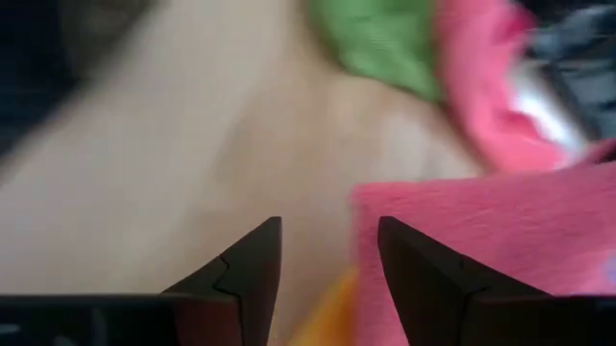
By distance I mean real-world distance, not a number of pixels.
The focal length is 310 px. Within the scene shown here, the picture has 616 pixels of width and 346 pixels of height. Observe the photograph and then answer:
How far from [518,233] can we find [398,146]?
0.394 ft

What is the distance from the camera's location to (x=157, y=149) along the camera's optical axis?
0.128m

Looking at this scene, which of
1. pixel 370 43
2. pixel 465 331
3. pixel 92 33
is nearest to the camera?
pixel 465 331

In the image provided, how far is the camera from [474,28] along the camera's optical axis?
233mm

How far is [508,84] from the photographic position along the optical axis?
12.57 inches

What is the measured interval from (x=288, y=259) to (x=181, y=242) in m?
0.050

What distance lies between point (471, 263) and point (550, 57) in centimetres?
60.0

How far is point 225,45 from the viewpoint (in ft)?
0.534

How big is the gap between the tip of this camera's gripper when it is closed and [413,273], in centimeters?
3.4

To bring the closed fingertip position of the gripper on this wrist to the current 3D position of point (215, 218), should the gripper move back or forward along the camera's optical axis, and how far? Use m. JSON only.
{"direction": "forward", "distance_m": 0.024}

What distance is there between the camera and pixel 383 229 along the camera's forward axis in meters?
0.103

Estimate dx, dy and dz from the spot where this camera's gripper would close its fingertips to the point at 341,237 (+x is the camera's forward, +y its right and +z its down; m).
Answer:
(0.062, 0.009, 0.016)

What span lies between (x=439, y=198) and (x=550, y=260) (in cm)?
4.7

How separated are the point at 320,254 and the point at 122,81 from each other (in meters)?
0.120

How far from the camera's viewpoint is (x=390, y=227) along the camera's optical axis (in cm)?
9.7

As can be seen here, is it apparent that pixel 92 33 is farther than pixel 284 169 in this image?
No

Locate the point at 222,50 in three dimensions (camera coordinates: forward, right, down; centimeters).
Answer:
(16.1, -4.3, -6.4)

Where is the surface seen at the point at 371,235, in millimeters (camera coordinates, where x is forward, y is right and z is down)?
(117, 24, 23)

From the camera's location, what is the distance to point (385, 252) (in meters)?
0.101

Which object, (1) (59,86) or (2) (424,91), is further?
(2) (424,91)

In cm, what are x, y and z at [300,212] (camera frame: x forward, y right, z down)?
(16.0, -0.3, 2.0)

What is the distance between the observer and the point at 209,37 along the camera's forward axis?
0.519 feet

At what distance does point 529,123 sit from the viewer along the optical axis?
318mm

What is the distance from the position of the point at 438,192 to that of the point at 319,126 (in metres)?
0.088

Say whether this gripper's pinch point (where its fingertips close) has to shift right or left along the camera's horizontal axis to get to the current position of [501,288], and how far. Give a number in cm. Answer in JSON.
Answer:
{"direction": "right", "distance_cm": 2.7}

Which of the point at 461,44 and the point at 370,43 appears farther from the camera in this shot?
the point at 461,44

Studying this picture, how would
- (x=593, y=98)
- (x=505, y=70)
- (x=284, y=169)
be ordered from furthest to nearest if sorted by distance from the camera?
(x=593, y=98)
(x=505, y=70)
(x=284, y=169)
